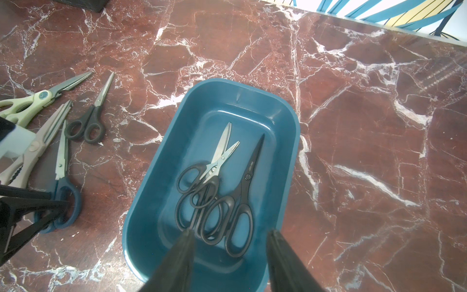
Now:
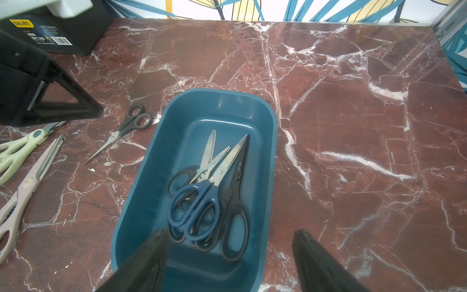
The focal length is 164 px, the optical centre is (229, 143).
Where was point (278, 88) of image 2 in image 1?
[300, 89]
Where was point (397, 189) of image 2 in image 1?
[400, 214]
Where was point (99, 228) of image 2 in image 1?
[106, 204]
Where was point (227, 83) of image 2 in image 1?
[248, 73]
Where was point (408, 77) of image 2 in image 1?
[436, 101]
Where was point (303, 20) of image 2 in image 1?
[338, 14]
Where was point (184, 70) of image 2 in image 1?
[203, 50]
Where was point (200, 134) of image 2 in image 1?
[214, 125]
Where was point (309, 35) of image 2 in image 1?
[343, 34]
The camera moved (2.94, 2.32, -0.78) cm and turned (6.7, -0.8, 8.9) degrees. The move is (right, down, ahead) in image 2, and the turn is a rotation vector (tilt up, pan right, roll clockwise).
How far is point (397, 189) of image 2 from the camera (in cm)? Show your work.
In image 1: (400, 214)
Lens distortion: small, but non-square pixels can throw off triangulation
Depth: about 23.9 cm
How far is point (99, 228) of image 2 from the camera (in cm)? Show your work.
In image 1: (106, 204)
Lens distortion: small, but non-square pixels can throw off triangulation
Depth: about 24.7 cm
